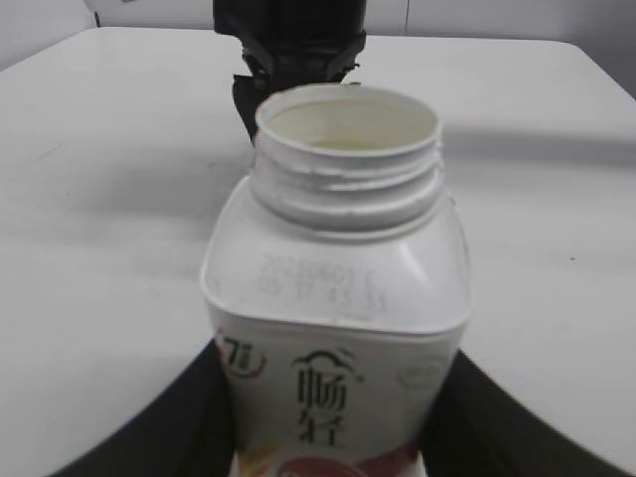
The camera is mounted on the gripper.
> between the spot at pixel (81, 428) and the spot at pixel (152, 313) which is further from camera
The spot at pixel (152, 313), by depth.
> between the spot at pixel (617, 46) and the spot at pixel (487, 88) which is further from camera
The spot at pixel (617, 46), by depth.
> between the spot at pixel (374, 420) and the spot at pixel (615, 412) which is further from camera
The spot at pixel (615, 412), by depth.
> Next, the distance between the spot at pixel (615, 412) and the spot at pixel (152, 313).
0.190 m
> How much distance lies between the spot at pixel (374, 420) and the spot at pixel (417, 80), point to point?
The distance is about 0.436 m.
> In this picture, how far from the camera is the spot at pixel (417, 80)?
The depth is 0.477 m.
